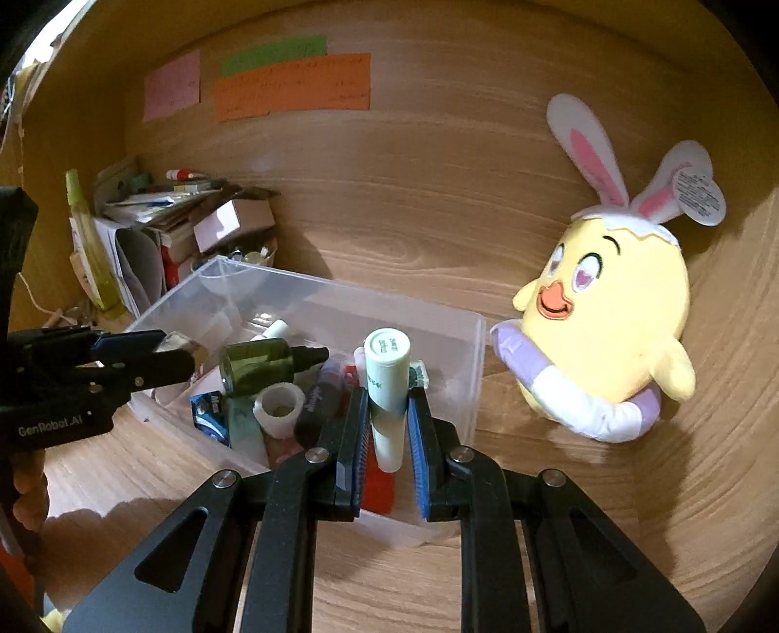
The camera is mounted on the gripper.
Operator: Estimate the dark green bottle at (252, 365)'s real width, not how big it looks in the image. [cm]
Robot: Looks like 3.4 centimeters.
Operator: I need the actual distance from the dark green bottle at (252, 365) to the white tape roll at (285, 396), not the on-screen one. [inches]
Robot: About 1.3 inches.
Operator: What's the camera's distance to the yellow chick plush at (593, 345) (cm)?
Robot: Approximately 15.7 centimeters.
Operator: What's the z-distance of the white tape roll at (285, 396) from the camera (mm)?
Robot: Depth: 208 millimeters.
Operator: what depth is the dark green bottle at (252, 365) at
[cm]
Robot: Looks like 20.6 centimeters.
